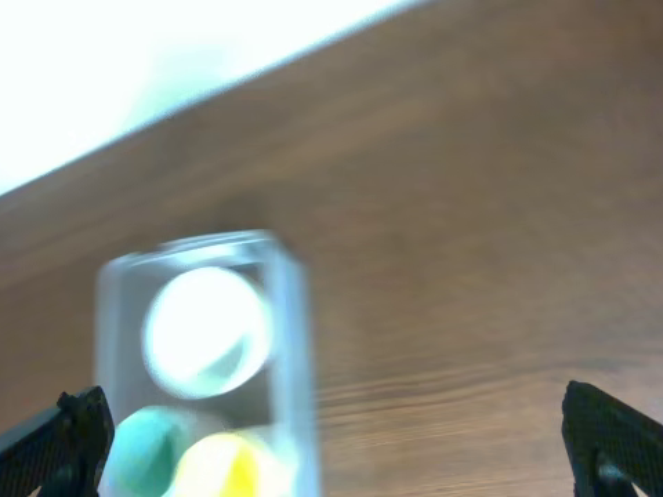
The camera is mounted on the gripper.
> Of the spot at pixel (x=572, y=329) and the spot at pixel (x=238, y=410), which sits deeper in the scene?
That's the spot at pixel (x=238, y=410).
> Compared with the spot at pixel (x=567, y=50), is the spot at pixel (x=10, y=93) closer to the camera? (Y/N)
N
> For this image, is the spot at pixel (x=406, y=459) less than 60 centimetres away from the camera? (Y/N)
Y
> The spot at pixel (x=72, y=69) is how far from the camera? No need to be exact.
Roughly 49 centimetres.
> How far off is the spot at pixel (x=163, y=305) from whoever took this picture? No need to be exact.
Looks like 44 centimetres.
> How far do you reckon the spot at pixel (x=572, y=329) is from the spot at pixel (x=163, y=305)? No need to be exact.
Somewhere around 37 centimetres.
